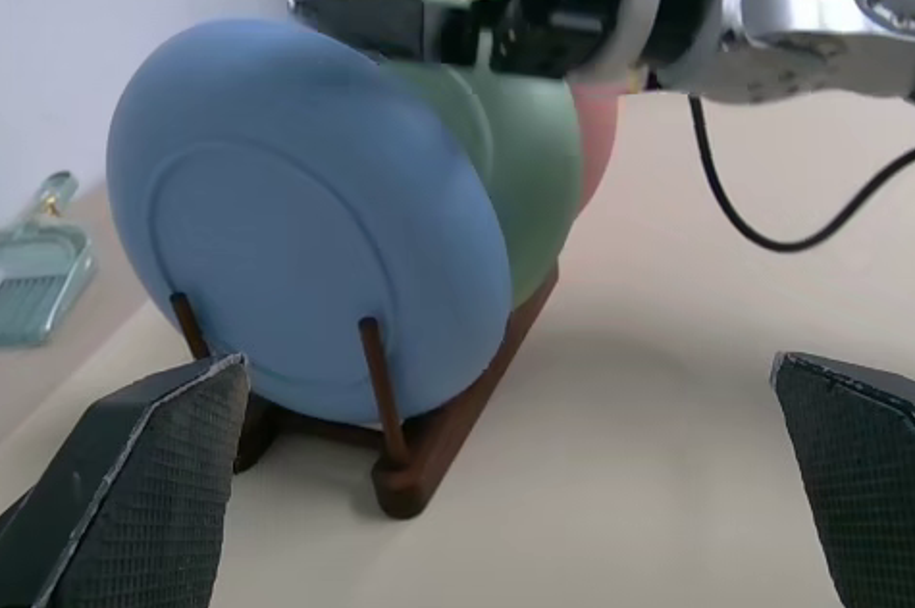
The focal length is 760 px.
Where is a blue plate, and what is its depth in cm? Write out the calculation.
Position in the image: (289, 189)
Edges: (135, 74), (484, 368)
Size in pixels = sqrt((484 - 135)**2 + (368 - 74)**2) = 456 px
Physical size ~ 17.4 cm
Distance = focal length * physical size / size in pixels = 760 * 17.4 / 456 = 29.0 cm
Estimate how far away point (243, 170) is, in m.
0.276
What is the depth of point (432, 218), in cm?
26.1
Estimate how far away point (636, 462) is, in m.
0.331
